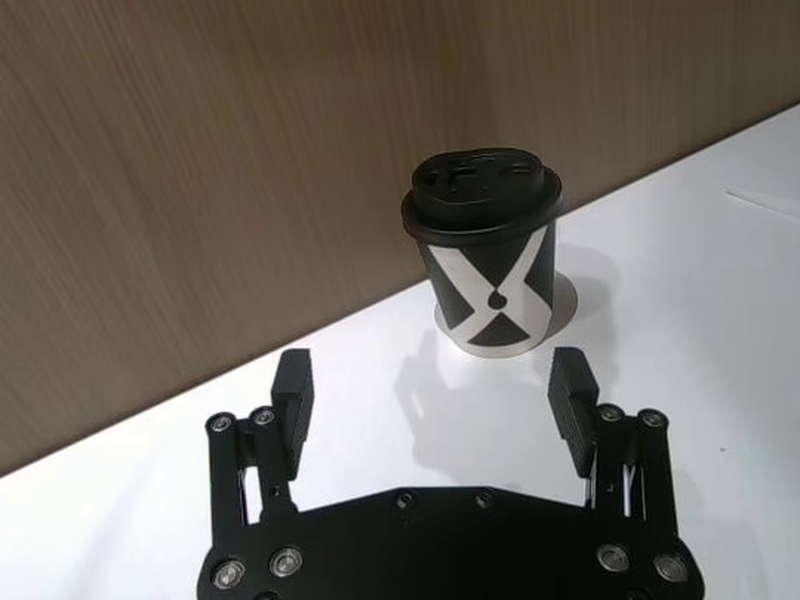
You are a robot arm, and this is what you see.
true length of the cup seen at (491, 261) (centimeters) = 12
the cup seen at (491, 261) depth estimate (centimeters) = 30
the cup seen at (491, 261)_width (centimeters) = 7
